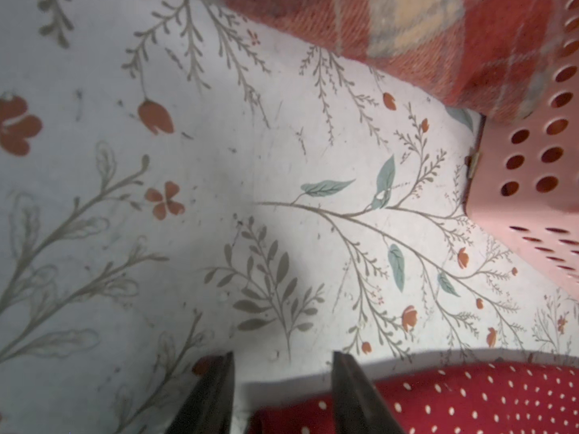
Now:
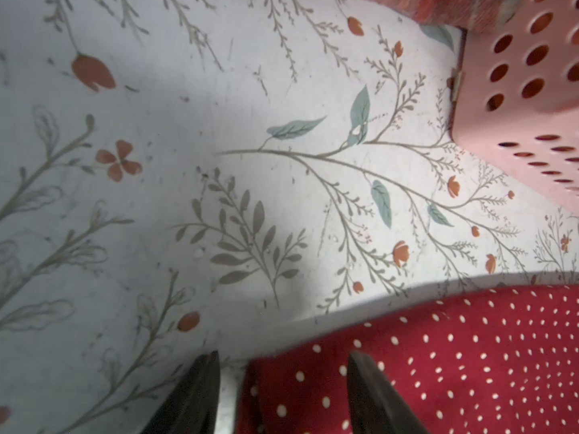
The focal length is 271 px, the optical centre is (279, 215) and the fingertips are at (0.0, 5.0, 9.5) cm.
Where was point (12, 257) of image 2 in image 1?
[51, 282]
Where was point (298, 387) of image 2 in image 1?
out of view
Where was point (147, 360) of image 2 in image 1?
[158, 400]
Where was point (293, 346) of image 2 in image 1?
[299, 400]
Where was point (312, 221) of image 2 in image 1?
[331, 277]
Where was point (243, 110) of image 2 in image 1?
[282, 165]
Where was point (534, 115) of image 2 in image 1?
[547, 209]
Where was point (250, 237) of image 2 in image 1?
[272, 286]
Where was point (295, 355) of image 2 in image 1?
[301, 409]
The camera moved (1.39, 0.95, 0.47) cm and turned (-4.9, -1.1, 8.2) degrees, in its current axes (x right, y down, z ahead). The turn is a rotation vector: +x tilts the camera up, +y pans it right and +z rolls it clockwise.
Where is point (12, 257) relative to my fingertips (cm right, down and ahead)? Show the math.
In image 1: (51, 282)
Lens distortion: small
Corrected for the turn = (51, 282) rotated by (4.9, 1.1, -8.2) degrees = (74, 287)
Disparity in x = 74 - 12 = 62 px
Pixels from centre = 74 - 279 = -205 px
Depth = (focal length · move right - pixels from centre · move ahead) / disparity = (271 · 1.39 - (-205) · 0.47) / 62 = (376.69 - (-96.35)) / 62 = 473.04 / 62 = 7.6 cm
Right of the camera = (x - centre x) · depth / focal length = (12 - 279) · 7.6 / 271 = -7.5 cm
Down from the camera = (y - centre y) · depth / focal length = (257 - 215) · 7.6 / 271 = 1.2 cm
From the fingertips = (right, down, depth) - fingertips = (-7.5, 1.2, 7.6) - (0.0, 5.0, 9.5) = (-7.5, -3.8, -1.9) cm
Would the fingertips close on that exact spot? no
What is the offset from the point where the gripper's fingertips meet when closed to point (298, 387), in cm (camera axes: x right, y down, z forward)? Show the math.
In image 1: out of view, so can't triangulate
Depth by eye ≈ 10.0 cm
Right of the camera ≈ 0.7 cm
Down from the camera ≈ 6.0 cm
From the fingertips = (right, down, depth) - fingertips = (0.7, 6.0, 10.0) - (0.0, 5.0, 9.5) = (0.7, 1.0, 0.5) cm
Would the fingertips close on that exact spot? maybe
